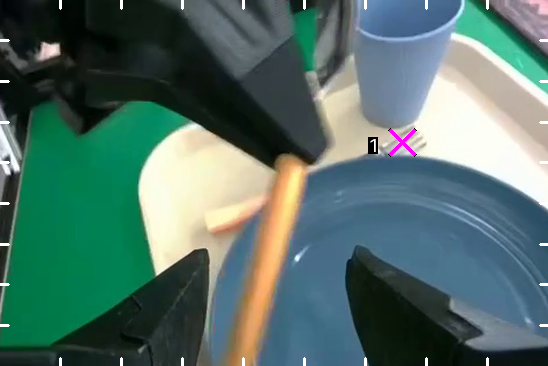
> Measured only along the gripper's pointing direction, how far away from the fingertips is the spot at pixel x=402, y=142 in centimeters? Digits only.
24.2
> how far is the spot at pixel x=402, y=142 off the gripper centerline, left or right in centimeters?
12.7 to the right
